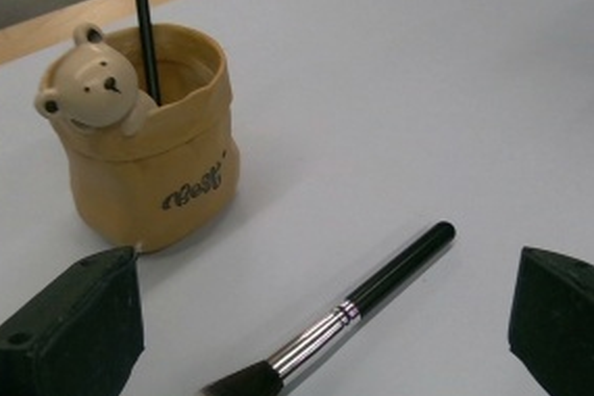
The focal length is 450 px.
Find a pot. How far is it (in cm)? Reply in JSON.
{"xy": [144, 140], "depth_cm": 17.5}
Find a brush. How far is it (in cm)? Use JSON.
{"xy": [326, 332], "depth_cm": 19.2}
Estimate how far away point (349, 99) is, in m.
0.308
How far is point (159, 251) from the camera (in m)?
0.228
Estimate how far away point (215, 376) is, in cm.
18.9
